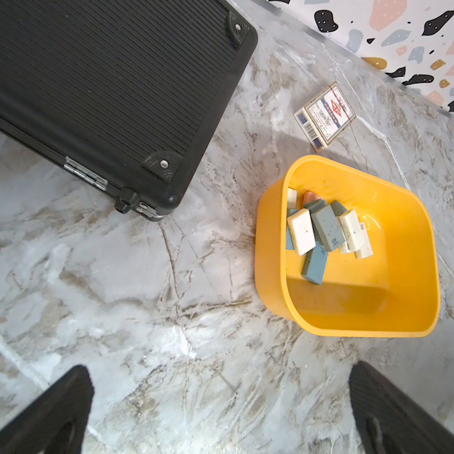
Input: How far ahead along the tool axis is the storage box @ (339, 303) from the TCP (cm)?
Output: 20
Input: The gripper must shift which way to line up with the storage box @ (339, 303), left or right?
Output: right
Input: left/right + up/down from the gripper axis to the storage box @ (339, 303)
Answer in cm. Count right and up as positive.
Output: 15, -14
